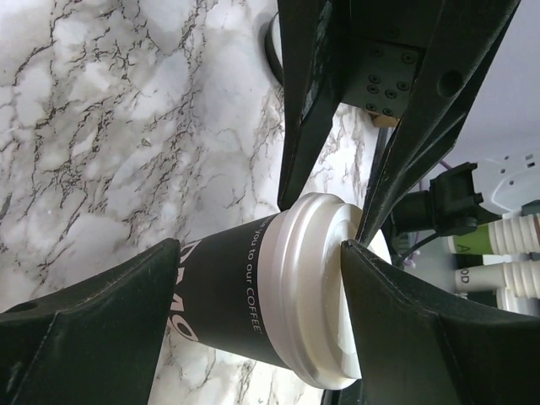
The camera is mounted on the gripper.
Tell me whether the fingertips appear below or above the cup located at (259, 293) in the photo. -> above
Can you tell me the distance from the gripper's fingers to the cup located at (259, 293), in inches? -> 0.9
